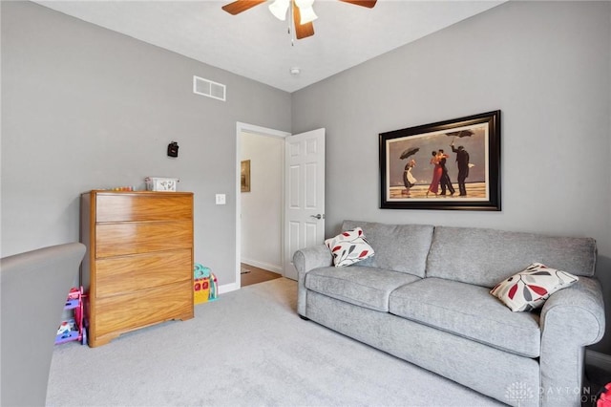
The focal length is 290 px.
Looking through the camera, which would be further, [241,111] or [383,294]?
[241,111]

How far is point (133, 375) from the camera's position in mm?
1846

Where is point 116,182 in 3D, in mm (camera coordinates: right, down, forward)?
(-1787, -194, 2785)

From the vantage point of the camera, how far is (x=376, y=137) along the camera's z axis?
330 cm

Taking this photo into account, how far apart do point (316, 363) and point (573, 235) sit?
2056mm

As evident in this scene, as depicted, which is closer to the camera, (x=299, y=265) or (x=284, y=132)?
(x=299, y=265)

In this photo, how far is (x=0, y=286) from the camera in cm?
54

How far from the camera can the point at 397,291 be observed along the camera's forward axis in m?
2.09

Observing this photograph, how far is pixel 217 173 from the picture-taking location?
3.52m

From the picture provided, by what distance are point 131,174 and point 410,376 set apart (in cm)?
292

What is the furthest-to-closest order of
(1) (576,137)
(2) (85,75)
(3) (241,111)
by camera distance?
(3) (241,111) > (2) (85,75) > (1) (576,137)

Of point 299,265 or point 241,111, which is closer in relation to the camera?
point 299,265

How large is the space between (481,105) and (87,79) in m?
3.48

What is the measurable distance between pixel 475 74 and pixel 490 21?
0.42 metres

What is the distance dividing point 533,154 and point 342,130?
1.97 metres

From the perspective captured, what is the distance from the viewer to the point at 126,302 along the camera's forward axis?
7.72ft

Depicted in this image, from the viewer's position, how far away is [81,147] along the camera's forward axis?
2.60 metres

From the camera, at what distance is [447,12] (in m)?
2.52

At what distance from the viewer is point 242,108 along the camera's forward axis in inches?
147

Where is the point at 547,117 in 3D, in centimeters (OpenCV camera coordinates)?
(182, -65, 221)

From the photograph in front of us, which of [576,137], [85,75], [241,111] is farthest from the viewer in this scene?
[241,111]

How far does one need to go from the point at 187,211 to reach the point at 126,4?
1.78m

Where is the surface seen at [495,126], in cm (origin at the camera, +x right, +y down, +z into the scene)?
(157, -63, 242)
